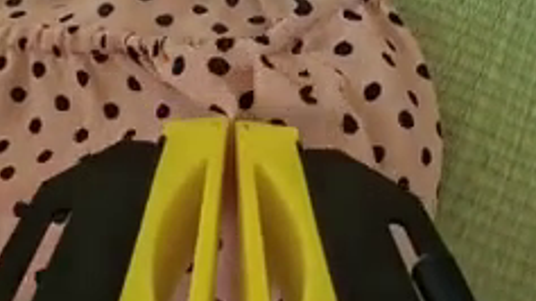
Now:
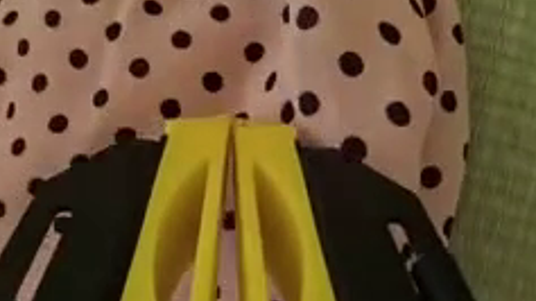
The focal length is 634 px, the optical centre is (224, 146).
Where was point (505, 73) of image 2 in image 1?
[481, 107]
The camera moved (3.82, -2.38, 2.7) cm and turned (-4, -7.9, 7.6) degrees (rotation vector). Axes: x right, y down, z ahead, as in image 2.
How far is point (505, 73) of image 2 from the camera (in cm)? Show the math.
Same point in image 1: (481, 107)
Lens distortion: too large to triangulate
Depth by eye ≈ 19.9 cm
